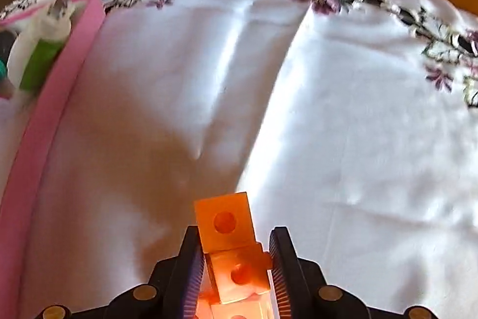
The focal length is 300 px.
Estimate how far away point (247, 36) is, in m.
0.229
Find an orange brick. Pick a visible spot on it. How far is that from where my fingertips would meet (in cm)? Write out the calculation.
Where the fingertips would meet: pixel (239, 238), depth: about 12.9 cm
Orange brick: pixel (224, 223), depth: about 11.1 cm
Ahead = object depth - fingertip depth = 11.1 - 12.9 = -1.8 cm
Right of the fingertips: about -0.5 cm
Down from the fingertips: about -1.1 cm
Total distance = sqrt(ahead^2 + right^2 + down^2) = sqrt((-1.8)^2 + (-0.5)^2 + (-1.1)^2) = 2.2 cm
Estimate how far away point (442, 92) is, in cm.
20.4
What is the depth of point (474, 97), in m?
0.202
